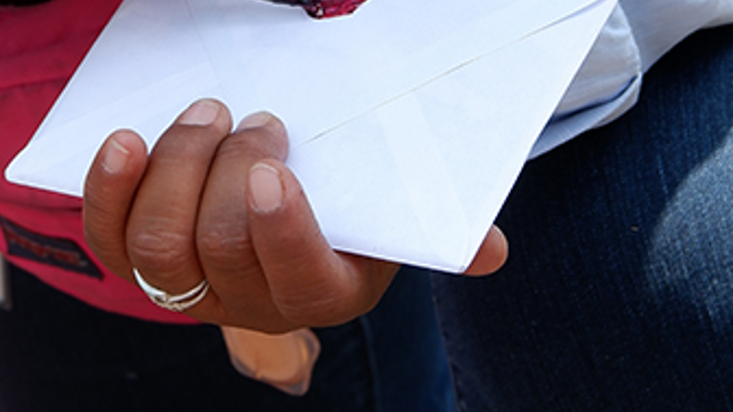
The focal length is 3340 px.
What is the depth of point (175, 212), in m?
0.998
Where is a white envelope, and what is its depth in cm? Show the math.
Location: (347, 83)
Edges: (62, 92), (570, 79)
Apparent size = sqrt((570 - 62)**2 + (92 - 79)**2) = 508 px
Physical size ~ 15.8 cm
Distance = focal length * physical size / apparent size = 3340 * 15.8 / 508 = 103.9 cm
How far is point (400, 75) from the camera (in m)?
1.037
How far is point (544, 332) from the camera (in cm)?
105.9
